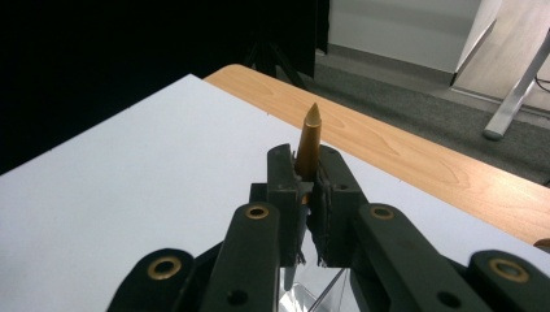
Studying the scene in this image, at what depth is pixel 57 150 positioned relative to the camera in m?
0.399

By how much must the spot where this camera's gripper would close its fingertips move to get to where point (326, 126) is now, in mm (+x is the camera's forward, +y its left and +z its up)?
(297, -66, 48)

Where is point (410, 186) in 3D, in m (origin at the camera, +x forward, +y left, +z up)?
(0.296, -0.143, -0.032)

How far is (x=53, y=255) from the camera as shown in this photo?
0.282 metres

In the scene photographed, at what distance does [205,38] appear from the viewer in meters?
1.151

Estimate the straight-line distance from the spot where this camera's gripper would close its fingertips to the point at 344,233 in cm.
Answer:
4.0

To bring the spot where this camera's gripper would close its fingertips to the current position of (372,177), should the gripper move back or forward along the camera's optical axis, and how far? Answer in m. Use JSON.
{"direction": "forward", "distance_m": 0.197}

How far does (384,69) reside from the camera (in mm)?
1645

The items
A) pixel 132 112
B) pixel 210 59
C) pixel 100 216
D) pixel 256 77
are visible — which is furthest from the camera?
pixel 210 59

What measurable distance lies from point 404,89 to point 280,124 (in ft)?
4.424

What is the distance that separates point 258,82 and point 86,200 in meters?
0.323

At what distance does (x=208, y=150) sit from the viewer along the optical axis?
36.8 cm

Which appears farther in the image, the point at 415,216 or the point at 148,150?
the point at 148,150

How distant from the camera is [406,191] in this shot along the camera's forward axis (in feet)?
0.959

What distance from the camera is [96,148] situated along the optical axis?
392 millimetres

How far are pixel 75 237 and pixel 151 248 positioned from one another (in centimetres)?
8.9

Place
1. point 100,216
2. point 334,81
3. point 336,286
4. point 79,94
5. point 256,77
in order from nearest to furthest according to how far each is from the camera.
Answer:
1. point 336,286
2. point 100,216
3. point 256,77
4. point 79,94
5. point 334,81

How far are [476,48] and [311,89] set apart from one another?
38.78 inches

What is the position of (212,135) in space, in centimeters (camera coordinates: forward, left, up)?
(38.7, 8.5, 2.7)

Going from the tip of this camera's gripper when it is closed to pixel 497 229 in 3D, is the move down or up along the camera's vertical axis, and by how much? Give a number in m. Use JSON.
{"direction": "down", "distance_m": 0.060}

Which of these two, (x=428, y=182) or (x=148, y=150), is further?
(x=148, y=150)

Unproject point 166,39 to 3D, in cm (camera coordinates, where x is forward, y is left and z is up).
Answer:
(100.4, 38.5, 41.4)

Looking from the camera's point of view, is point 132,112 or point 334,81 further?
point 334,81

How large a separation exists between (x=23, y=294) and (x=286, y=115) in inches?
14.14

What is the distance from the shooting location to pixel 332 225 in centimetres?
7.6

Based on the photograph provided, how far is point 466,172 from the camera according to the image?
32.7 centimetres

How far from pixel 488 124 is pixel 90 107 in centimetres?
153.2
